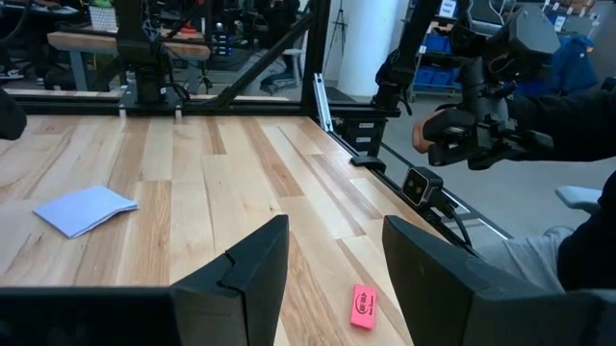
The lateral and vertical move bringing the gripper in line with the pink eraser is 38 millimetres to the right and 143 millimetres down.
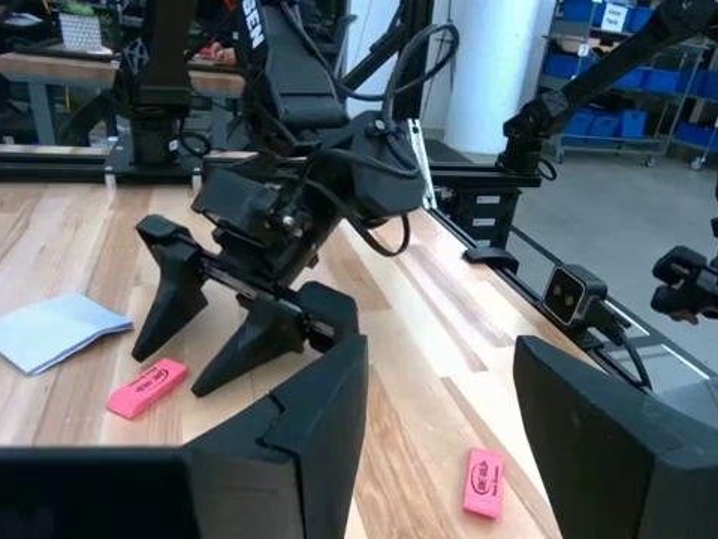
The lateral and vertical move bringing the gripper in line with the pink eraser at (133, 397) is 176 millimetres to the left and 117 millimetres down.
